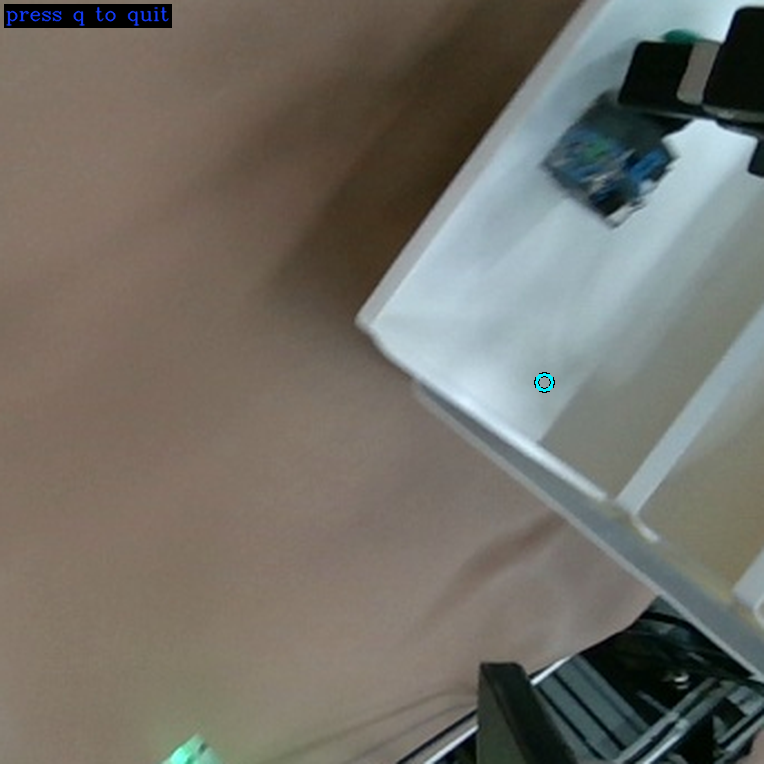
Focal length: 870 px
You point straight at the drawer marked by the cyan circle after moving 15 cm to the right and 2 cm up.
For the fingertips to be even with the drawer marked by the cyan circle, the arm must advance 29 cm.
